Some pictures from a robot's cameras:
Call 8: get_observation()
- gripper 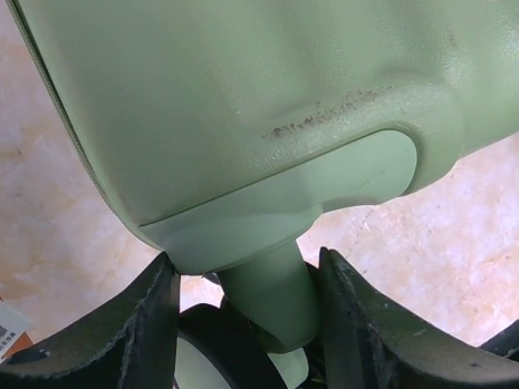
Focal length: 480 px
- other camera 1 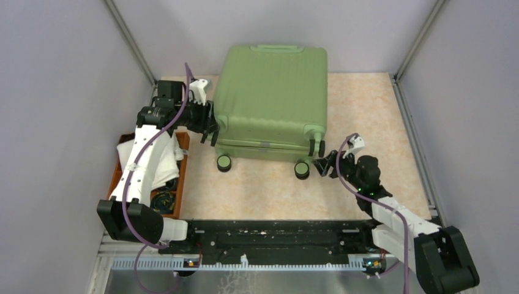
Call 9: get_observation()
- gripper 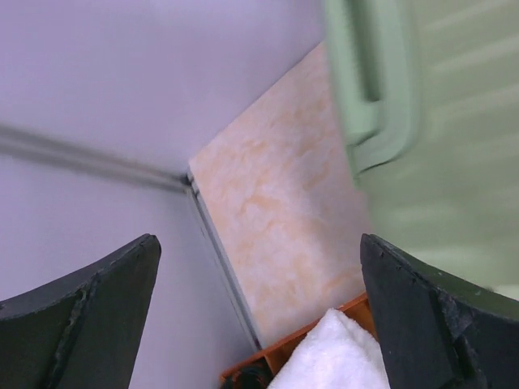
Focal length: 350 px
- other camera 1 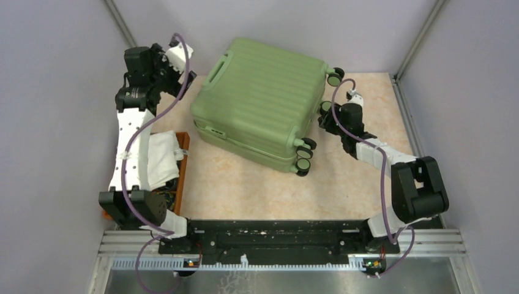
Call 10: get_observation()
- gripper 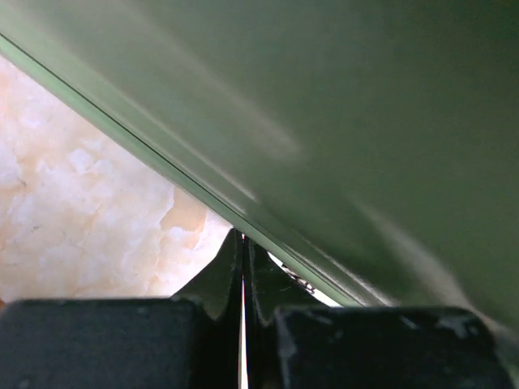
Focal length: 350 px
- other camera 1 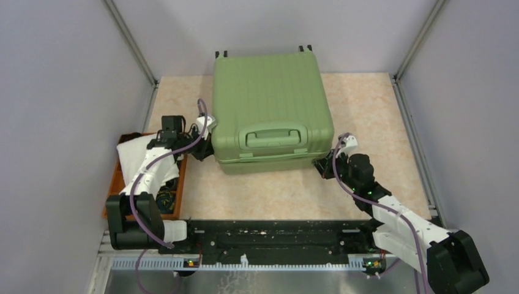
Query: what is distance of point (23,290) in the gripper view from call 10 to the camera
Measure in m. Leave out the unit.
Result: 0.225
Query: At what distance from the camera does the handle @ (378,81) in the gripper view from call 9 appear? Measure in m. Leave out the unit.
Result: 0.252
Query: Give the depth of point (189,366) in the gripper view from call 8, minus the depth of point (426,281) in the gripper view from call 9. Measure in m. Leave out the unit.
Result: 0.049
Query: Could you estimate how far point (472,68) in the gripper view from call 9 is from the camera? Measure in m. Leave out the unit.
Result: 0.221
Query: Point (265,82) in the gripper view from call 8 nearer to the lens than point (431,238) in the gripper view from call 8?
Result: yes
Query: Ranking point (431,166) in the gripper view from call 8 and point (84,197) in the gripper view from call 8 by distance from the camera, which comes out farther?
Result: point (84,197) in the gripper view from call 8
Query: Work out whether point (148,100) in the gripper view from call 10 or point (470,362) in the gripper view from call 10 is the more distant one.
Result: point (148,100) in the gripper view from call 10
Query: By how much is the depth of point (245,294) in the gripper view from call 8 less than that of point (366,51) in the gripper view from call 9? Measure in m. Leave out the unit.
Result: 0.123
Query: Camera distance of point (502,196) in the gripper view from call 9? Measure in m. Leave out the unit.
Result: 0.209
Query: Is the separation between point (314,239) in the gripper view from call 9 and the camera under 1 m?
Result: yes
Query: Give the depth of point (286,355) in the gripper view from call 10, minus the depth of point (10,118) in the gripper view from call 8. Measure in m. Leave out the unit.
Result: -0.299
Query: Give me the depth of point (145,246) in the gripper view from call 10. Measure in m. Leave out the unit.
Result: 0.239
